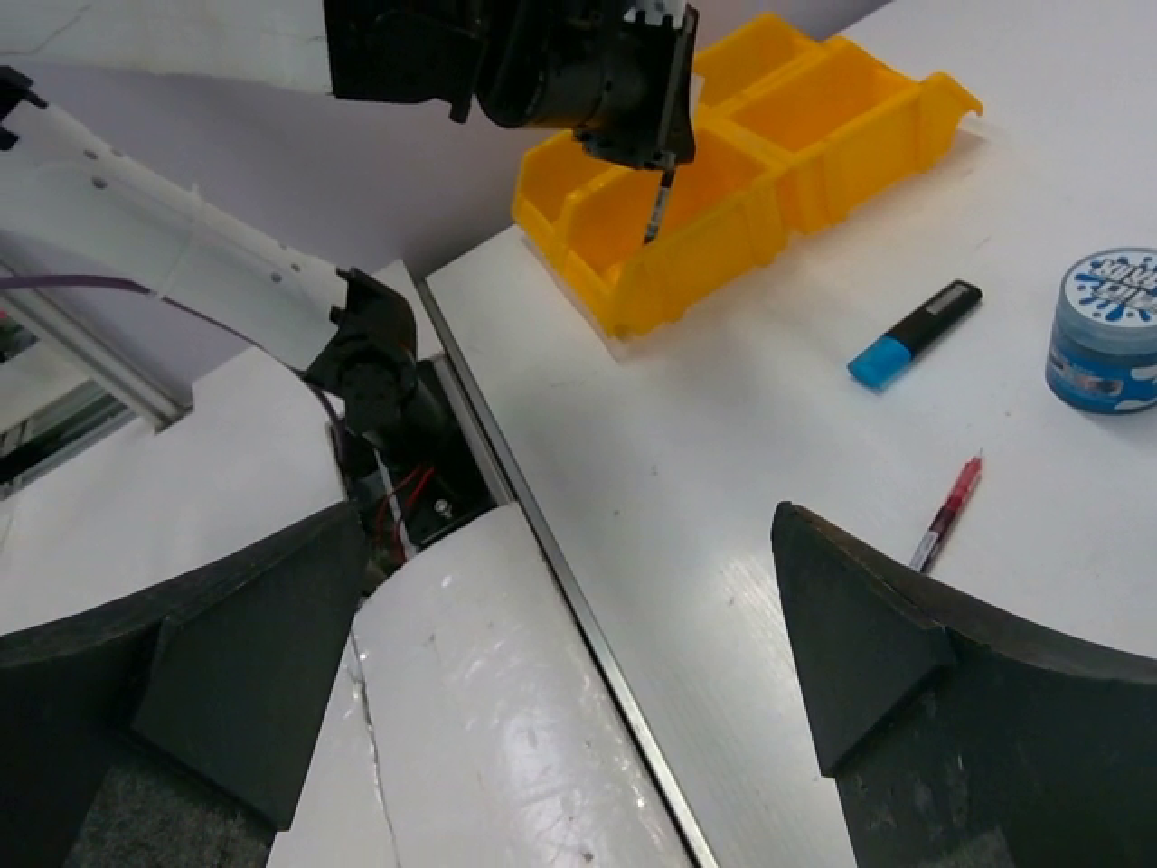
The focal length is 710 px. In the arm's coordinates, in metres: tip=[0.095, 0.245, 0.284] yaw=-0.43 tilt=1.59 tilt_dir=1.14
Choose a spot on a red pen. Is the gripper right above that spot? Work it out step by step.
Red pen: pixel (942, 525)
Where the gripper would land: (787, 816)
Error right in the picture ≈ 0.110 m
Error up in the picture ≈ 0.137 m
Picture right, in the arm's axes = (cos(yaw), sin(yaw)) = (cos(-0.43), sin(-0.43)) = (0.909, -0.417)
Picture up, in the arm's axes = (-sin(yaw), cos(yaw)) = (0.417, 0.909)
Move = error right · picture right + error up · picture up = 0.110 · (0.909, -0.417) + 0.137 · (0.417, 0.909) = (0.157, 0.079) m
Goal = tip + move = (0.095, 0.245) + (0.157, 0.079) = (0.252, 0.324) m
Distance to move = √(0.157² + 0.079²) = 0.176 m
Lined up (within 0.02 m)? 0.176 ≥ 0.02, so no
